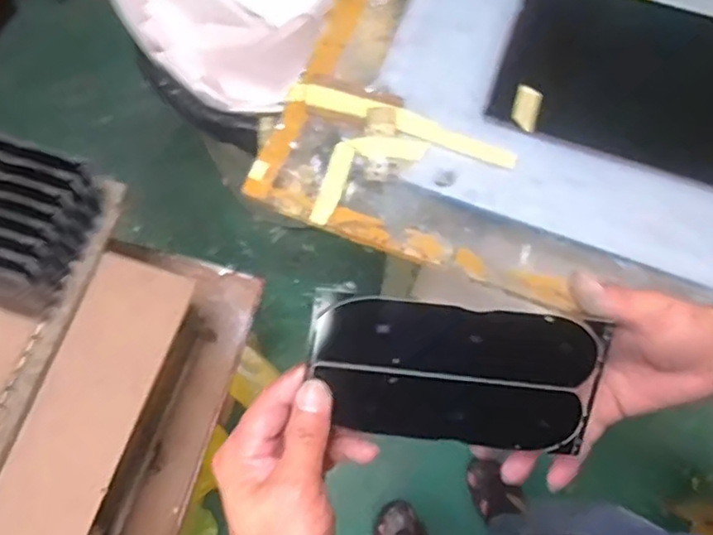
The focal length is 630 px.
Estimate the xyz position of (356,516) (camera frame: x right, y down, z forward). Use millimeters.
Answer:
(1, 547, 1383)

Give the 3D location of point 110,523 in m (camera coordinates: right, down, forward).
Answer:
(-0.319, 0.332, 0.813)

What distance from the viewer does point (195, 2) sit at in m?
1.03

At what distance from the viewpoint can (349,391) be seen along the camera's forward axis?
35.8 centimetres

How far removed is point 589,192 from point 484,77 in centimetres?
16.8

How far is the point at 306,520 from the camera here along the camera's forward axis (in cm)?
32.4

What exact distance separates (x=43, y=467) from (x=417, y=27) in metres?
0.62

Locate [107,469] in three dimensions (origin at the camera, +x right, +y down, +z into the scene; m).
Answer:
(-0.258, 0.209, 0.653)

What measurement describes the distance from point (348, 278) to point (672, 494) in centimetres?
86.2

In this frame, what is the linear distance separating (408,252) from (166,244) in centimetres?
99.6

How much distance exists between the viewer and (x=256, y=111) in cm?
100.9

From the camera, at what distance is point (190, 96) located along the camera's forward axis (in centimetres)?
101.8

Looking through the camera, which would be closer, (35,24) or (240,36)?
(240,36)

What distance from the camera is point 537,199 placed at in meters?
0.63

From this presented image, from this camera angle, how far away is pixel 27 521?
0.63 meters

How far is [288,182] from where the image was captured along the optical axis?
633 mm

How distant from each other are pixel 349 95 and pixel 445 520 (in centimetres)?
97.5

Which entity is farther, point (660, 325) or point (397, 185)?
point (397, 185)

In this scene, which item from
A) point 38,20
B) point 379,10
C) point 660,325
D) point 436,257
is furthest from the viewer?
point 38,20

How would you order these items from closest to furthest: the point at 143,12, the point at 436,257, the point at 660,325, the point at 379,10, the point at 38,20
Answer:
1. the point at 660,325
2. the point at 436,257
3. the point at 379,10
4. the point at 143,12
5. the point at 38,20

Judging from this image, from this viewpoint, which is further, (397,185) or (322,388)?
(397,185)

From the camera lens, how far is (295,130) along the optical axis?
0.64 m

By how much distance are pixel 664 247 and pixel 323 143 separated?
1.166 ft
